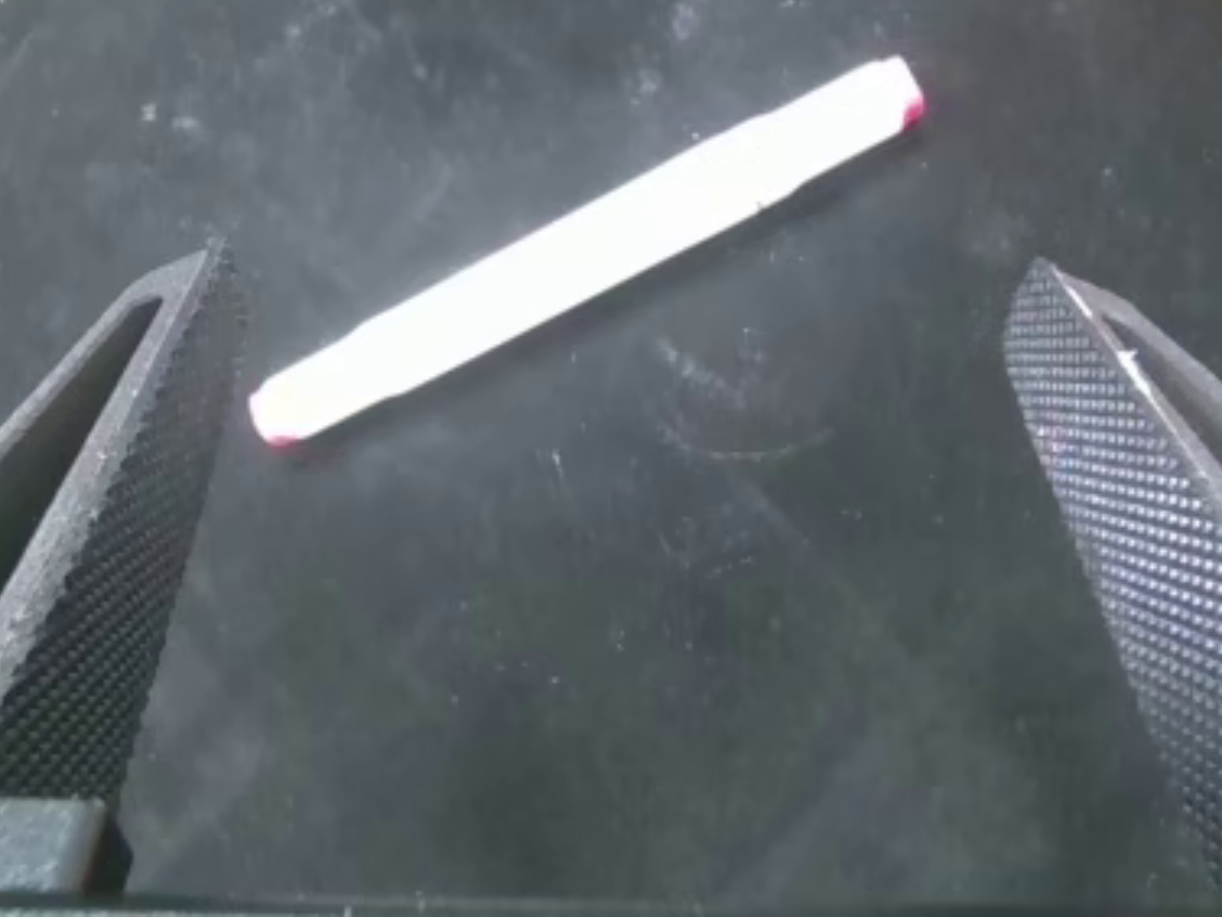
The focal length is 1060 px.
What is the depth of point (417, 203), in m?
0.244
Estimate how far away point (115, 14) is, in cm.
27.7
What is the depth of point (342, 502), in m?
0.237
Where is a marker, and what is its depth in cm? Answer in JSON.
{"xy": [742, 170], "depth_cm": 21.4}
